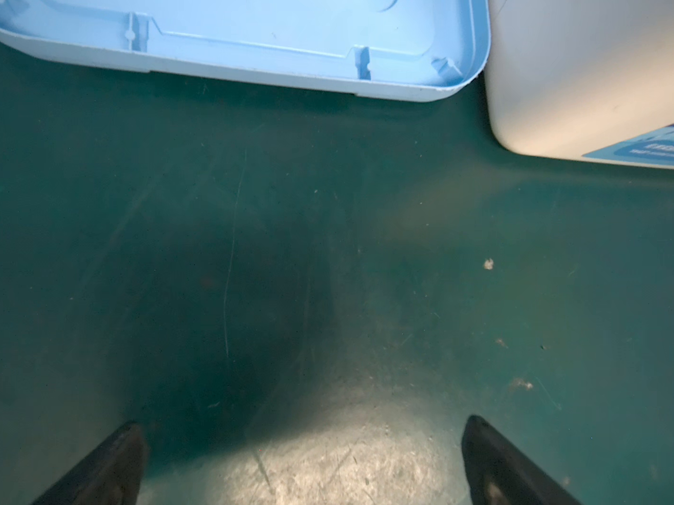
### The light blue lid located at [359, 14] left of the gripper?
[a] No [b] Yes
[a]

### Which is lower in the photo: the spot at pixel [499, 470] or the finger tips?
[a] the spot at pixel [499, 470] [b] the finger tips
[a]

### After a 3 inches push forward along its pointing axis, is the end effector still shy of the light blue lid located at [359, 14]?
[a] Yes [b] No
[a]

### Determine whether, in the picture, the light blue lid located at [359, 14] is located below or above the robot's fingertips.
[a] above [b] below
[a]

